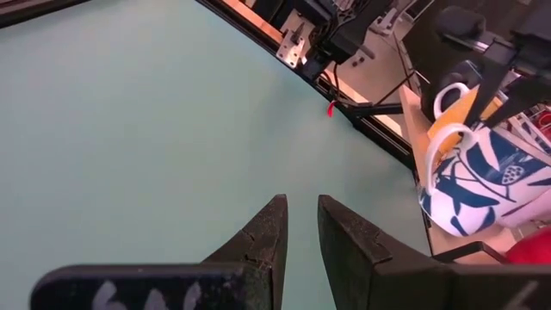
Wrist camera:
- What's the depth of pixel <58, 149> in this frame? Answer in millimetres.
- 271mm
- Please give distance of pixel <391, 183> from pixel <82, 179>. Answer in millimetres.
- 570mm
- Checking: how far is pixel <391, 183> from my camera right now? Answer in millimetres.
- 624mm
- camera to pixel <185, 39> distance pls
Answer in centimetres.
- 48.8cm
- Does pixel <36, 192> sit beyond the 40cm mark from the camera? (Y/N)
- N
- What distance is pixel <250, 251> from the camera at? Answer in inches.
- 2.5in
